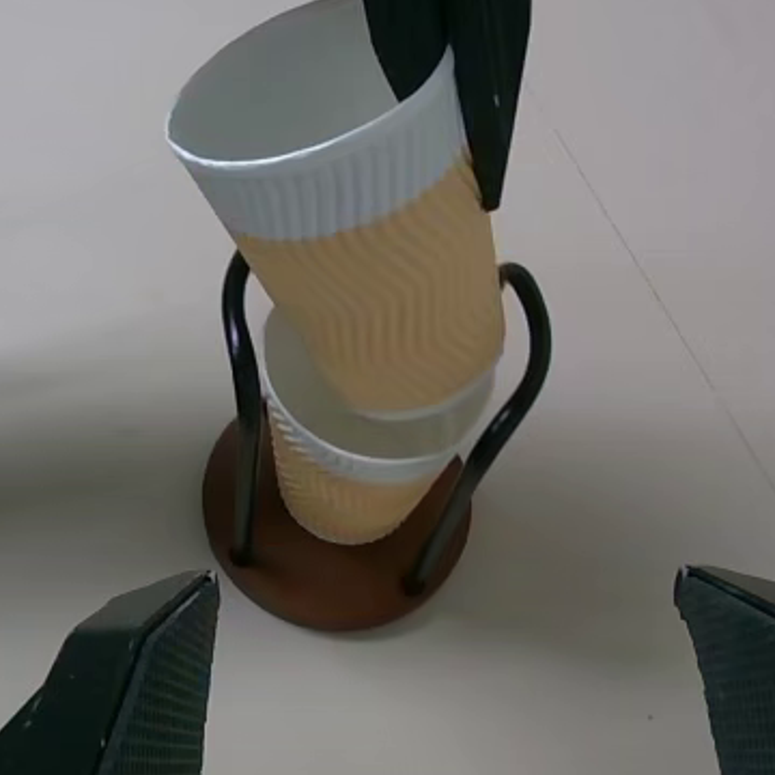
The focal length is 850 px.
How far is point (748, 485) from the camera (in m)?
0.370
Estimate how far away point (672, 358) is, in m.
0.388
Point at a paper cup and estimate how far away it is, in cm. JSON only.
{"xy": [339, 184], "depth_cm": 15.3}
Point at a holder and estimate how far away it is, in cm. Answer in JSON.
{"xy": [319, 584], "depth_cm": 31.3}
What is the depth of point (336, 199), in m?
0.155
